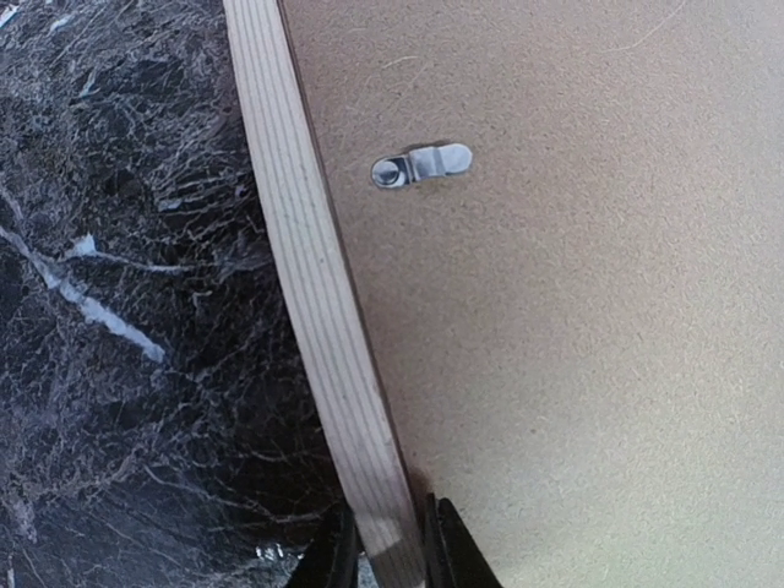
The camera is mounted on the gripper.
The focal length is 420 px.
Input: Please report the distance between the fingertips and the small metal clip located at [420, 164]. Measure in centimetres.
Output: It measures 8.8 cm.
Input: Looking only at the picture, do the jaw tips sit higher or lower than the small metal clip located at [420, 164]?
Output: In the picture, the jaw tips appear lower than the small metal clip located at [420, 164].
